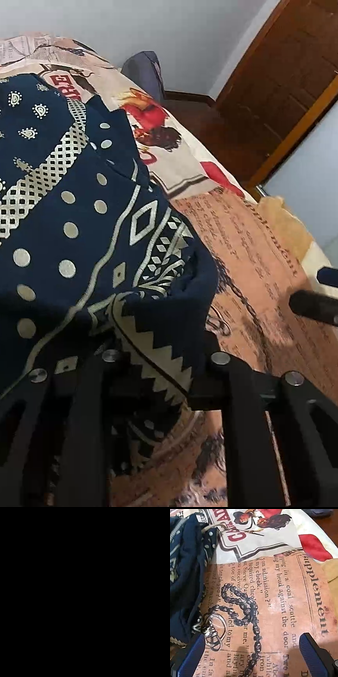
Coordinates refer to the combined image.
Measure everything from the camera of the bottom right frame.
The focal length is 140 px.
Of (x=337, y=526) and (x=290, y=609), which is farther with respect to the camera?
(x=337, y=526)

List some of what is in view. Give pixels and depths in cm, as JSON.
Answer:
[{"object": "printed bedspread", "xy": [278, 608], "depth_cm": 19.1}]

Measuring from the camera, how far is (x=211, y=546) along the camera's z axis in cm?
24.7

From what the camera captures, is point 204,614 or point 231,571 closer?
point 204,614

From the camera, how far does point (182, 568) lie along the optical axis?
0.18 metres

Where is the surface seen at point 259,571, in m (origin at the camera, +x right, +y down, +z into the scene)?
(0.008, -0.035, 0.223)

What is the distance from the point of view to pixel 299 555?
0.23m

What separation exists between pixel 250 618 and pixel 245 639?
1.24 inches

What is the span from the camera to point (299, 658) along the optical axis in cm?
15.3

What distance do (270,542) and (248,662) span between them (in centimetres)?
21.6

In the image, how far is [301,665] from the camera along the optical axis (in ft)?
0.48

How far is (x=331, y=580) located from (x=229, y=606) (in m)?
0.16

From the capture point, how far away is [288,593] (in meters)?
0.19

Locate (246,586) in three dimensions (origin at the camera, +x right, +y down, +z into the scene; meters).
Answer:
(-0.012, -0.011, 0.223)

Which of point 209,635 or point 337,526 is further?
point 337,526

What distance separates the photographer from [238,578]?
0.764ft

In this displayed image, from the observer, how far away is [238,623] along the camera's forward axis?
19.4cm

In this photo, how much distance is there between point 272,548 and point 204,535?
13.1 cm
